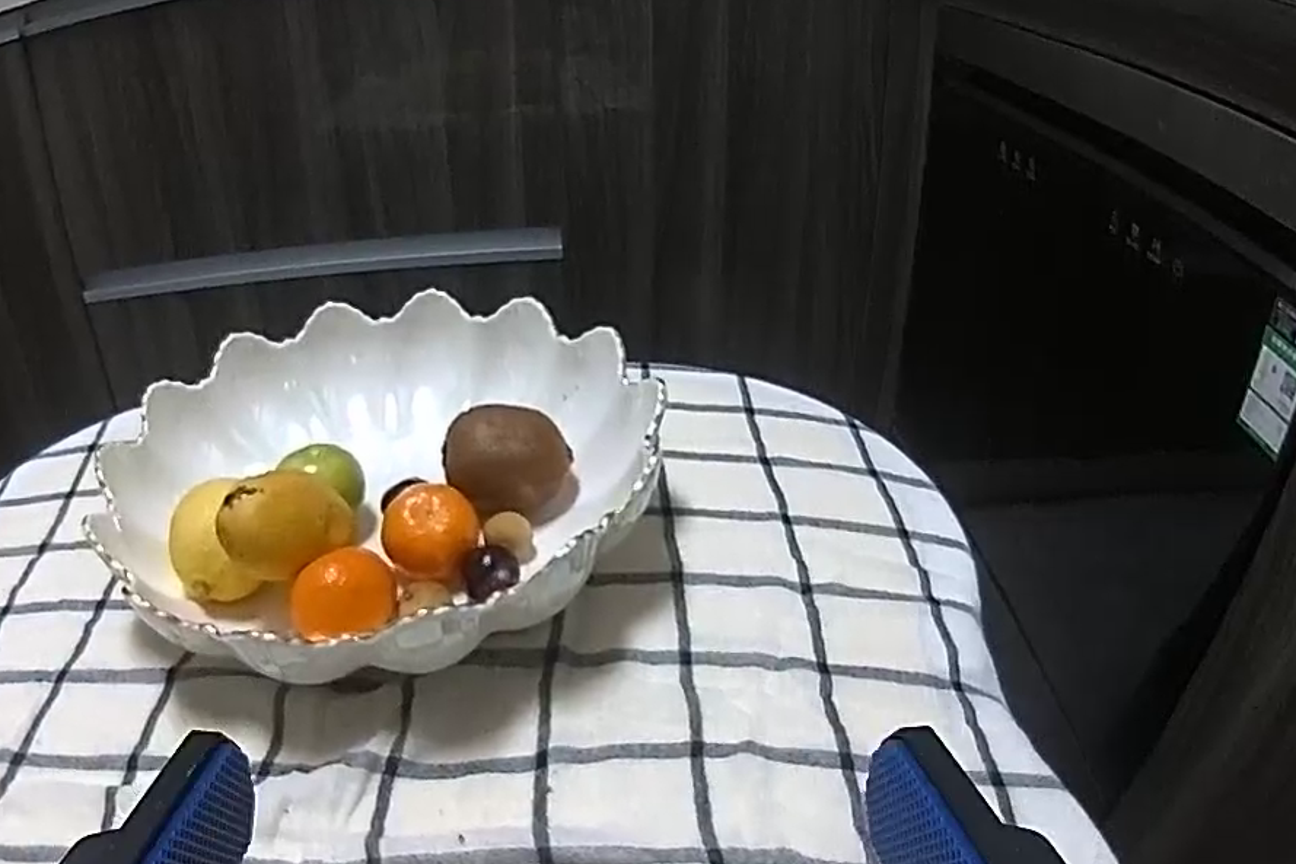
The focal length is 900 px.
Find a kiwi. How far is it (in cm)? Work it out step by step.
Position in the image: (508, 458)
Opposite edges: (442, 459), (572, 459)
Size in pixels = 572 - 442 = 130 px
Actual size ≈ 6.4 cm
Distance = focal length * actual size / size in pixels = 900 * 6.4 / 130 = 44.3 cm
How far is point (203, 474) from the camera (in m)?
0.475
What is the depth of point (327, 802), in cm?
32.9
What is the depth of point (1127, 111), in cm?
49.8
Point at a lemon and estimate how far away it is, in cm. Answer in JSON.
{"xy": [198, 564], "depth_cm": 38.6}
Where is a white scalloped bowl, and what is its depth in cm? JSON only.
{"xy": [369, 386], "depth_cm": 53.5}
